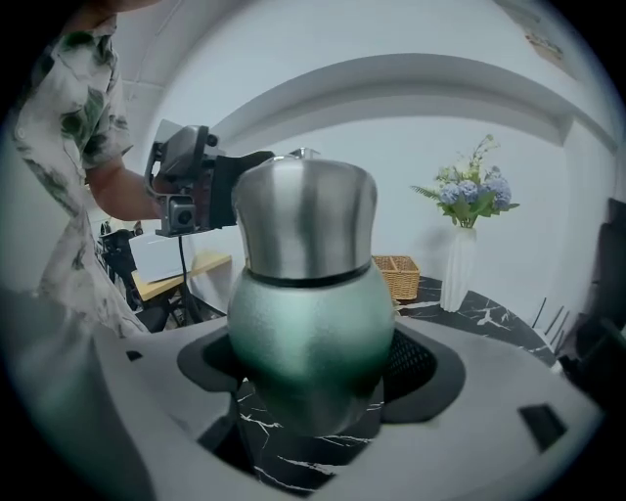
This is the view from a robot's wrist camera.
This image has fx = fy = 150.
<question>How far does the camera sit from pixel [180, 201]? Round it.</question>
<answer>13 centimetres</answer>
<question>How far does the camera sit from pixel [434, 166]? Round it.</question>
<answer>42 centimetres</answer>
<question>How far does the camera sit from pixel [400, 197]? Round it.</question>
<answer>50 centimetres</answer>
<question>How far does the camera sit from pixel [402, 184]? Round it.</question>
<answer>48 centimetres</answer>
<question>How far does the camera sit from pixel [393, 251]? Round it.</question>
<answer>55 centimetres</answer>
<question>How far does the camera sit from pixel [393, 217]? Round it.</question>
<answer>53 centimetres</answer>
